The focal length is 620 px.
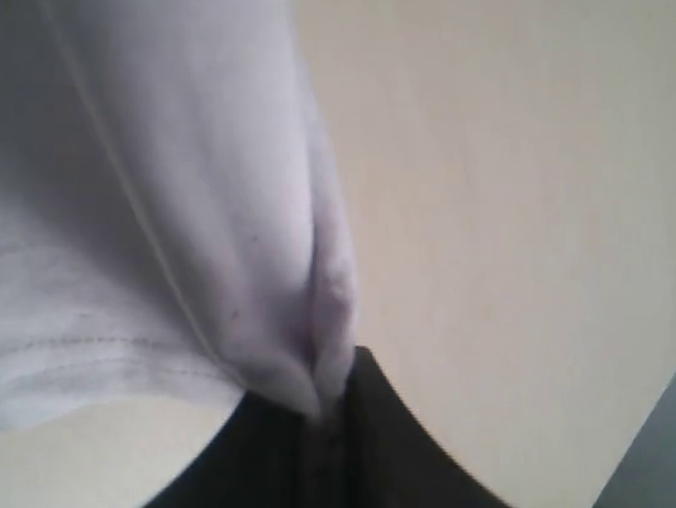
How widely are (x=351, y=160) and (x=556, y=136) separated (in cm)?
17.6

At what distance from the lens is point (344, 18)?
9.70 inches

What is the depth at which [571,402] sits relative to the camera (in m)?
0.459

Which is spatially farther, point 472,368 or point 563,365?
point 563,365

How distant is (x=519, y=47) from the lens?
342 millimetres

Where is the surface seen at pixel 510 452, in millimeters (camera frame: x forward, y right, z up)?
(411, 109, -126)

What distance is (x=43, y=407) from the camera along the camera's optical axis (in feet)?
0.630

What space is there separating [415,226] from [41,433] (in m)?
0.185

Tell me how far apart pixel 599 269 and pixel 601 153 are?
0.274 ft

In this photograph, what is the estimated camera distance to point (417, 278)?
31.5 centimetres

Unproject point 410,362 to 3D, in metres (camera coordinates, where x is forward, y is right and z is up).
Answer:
(0.324, 0.037, -0.055)

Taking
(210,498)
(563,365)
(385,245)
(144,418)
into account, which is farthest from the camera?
(563,365)

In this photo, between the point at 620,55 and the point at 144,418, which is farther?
the point at 620,55

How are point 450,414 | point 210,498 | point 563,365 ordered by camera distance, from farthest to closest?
point 563,365 > point 450,414 > point 210,498

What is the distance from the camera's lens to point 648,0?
1.437 ft

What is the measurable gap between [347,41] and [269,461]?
8.05 inches

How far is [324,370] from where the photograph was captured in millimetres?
106

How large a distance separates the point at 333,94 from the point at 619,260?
0.316 m

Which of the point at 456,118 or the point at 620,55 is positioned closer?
the point at 456,118

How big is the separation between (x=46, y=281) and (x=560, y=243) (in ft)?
1.060

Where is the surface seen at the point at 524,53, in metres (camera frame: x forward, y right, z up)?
(0.347, 0.103, 0.111)

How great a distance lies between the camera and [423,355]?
12.99 inches

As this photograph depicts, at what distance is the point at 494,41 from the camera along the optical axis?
1.066 ft
